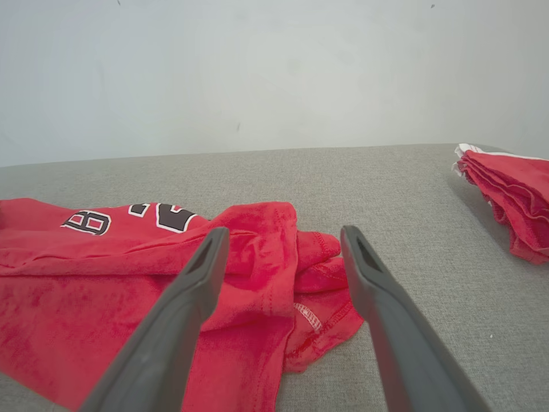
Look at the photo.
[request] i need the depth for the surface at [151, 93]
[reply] Around 61.9 centimetres
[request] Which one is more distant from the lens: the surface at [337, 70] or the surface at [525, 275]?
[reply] The surface at [337, 70]
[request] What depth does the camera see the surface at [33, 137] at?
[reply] Around 69.9 centimetres
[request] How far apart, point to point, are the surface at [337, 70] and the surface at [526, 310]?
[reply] Around 51.2 centimetres
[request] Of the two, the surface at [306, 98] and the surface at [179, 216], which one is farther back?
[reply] The surface at [306, 98]
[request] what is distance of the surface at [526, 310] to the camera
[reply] Around 17.3 centimetres
